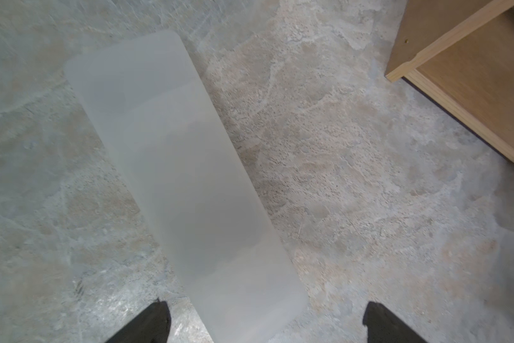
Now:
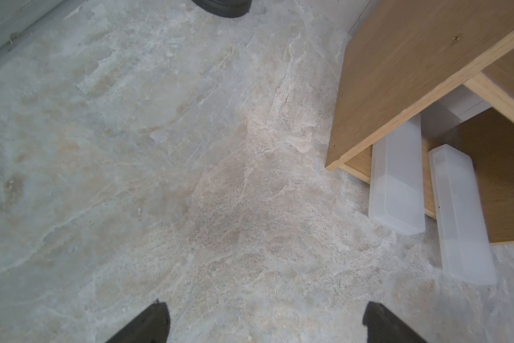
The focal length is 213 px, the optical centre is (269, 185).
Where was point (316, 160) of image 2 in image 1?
[374, 63]
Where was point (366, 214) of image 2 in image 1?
[428, 148]
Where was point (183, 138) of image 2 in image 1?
[182, 2]
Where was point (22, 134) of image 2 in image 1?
out of view
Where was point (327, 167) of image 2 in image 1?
[387, 75]
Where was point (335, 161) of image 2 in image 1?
[405, 64]
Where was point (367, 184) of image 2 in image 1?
[439, 107]
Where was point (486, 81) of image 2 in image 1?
out of view
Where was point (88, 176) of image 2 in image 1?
[41, 42]
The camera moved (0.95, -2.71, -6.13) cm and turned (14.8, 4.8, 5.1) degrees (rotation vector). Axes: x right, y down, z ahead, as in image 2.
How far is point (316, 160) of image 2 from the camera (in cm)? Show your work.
In image 1: (374, 63)
Lens distortion: small, but non-square pixels can throw off triangulation
Estimated depth ≈ 29.4 cm
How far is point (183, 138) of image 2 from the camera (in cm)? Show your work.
In image 1: (182, 2)
Lens distortion: small, but non-square pixels can throw off triangulation
Estimated depth ≈ 23.7 cm
